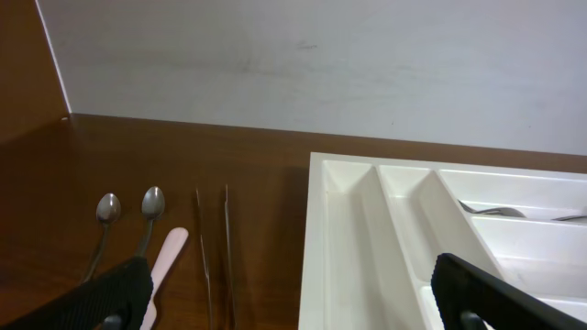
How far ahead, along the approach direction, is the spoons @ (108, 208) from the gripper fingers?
The along-axis distance from the fingertips to the spoons @ (108, 208) works out to 22.9 cm.
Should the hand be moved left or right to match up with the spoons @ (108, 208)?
Compared with the jaws, the spoons @ (108, 208) is off to the left.
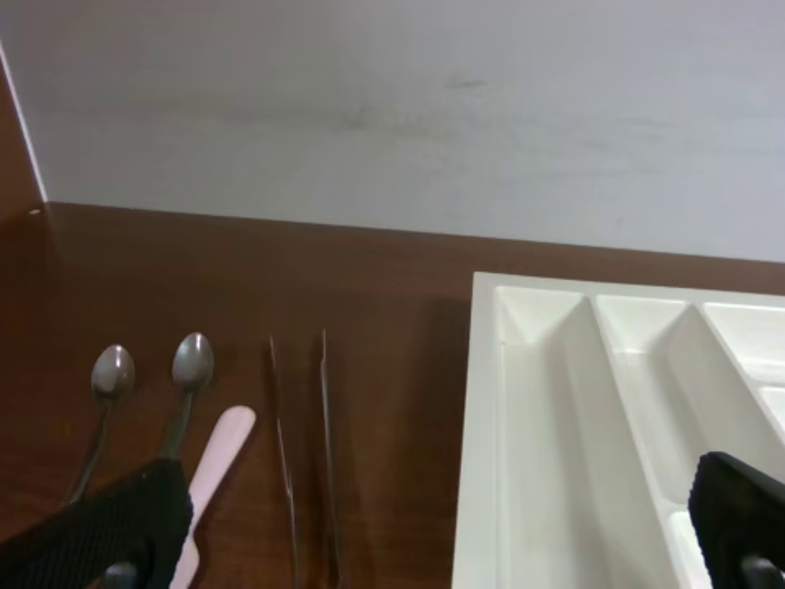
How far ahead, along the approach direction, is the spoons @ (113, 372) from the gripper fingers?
The along-axis distance from the fingertips to the spoons @ (113, 372) works out to 23.0 cm.
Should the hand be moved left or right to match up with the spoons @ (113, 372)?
Compared with the jaws, the spoons @ (113, 372) is off to the left.
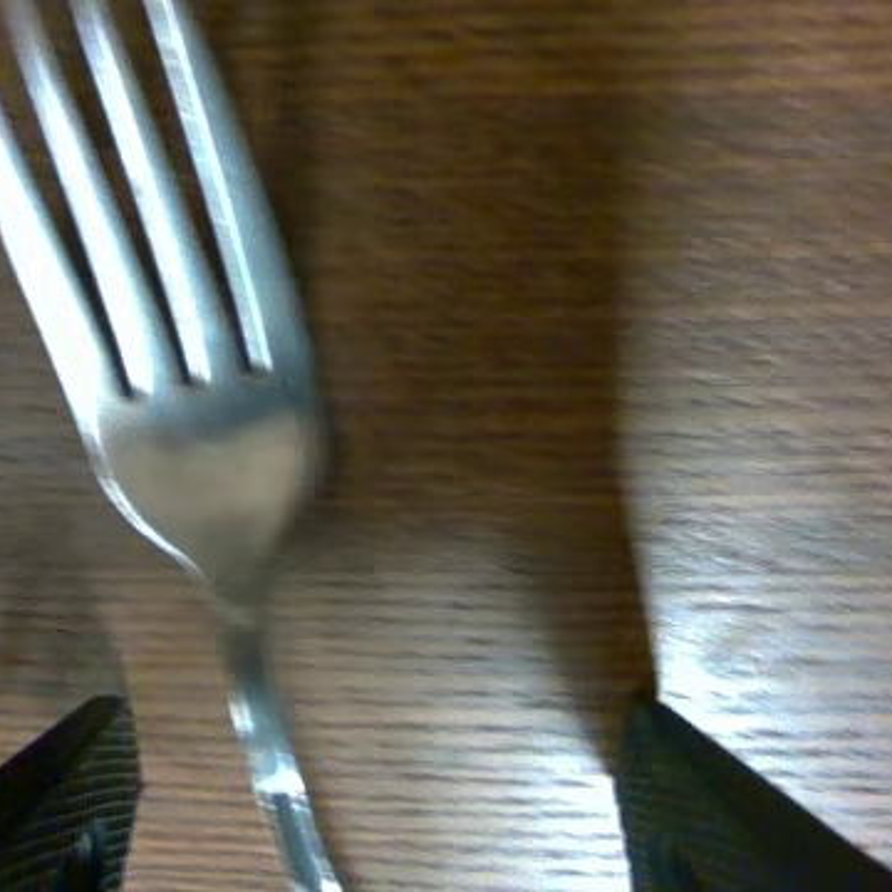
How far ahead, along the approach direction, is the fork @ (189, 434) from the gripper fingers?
The along-axis distance from the fingertips to the fork @ (189, 434) works out to 0.6 cm.
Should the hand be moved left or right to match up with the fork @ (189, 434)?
Compared with the jaws, the fork @ (189, 434) is off to the left.
